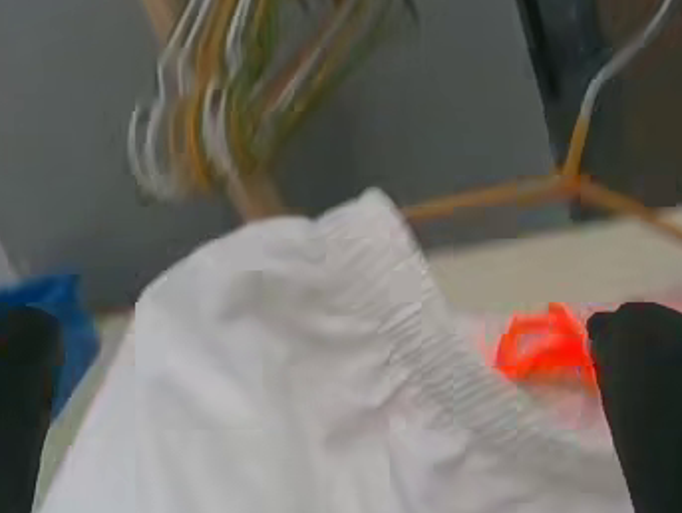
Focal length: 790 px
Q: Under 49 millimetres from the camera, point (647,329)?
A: no
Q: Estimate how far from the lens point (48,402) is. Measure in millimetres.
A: approx. 95 millimetres
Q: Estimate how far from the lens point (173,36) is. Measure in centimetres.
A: approx. 52.9 centimetres
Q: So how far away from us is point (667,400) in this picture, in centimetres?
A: approx. 9.2 centimetres
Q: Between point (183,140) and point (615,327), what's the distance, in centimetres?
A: approx. 42.4 centimetres
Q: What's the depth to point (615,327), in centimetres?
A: approx. 10.3 centimetres
